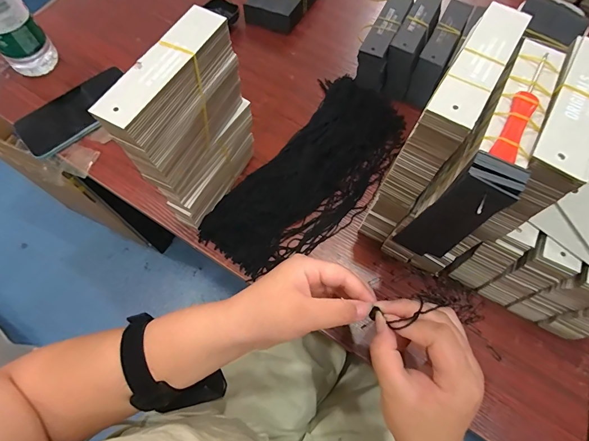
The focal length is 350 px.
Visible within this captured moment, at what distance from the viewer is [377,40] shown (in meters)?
0.454

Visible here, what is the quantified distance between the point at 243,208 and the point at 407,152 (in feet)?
0.685

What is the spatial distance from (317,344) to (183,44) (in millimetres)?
414

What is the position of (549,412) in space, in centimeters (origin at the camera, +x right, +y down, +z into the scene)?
(25.6, 19.3, 35.4)

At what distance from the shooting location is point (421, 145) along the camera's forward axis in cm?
26.7

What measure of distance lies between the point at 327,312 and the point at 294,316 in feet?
0.086

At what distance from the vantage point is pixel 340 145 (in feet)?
1.476

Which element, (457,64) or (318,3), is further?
(318,3)

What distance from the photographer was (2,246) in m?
1.194

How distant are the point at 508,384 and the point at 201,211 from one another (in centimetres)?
37.8

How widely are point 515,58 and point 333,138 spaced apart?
0.731 ft

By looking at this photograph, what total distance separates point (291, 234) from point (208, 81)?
0.198 metres

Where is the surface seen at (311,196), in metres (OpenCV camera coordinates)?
(0.020, -0.029, 0.428)

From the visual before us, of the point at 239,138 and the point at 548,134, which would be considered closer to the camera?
the point at 548,134

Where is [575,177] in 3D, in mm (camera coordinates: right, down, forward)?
(173, -27, 218)

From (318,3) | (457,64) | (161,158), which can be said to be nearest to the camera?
(457,64)

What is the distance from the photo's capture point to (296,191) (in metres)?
0.424

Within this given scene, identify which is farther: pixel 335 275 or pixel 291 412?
pixel 291 412

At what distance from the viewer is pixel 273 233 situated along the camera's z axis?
41.5 centimetres

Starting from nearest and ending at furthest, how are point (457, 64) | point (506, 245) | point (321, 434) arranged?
point (457, 64), point (506, 245), point (321, 434)

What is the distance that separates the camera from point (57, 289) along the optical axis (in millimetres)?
1144

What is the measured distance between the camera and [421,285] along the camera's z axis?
40.4cm

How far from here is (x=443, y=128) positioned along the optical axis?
24.1cm
